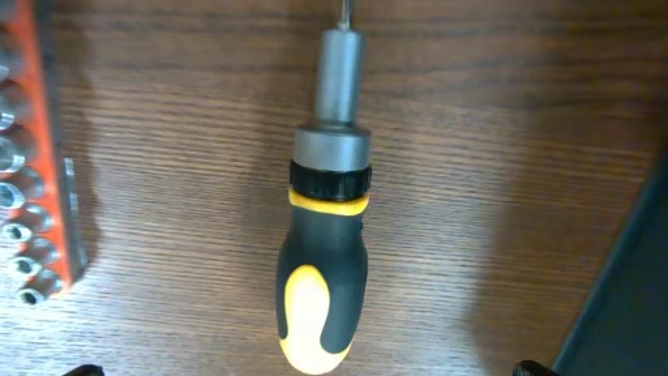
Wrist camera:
Prompt: Estimate the yellow-and-black screwdriver handle at x=324, y=256's real width, not how big it looks in the image. Answer in mm.
Response: 27 millimetres

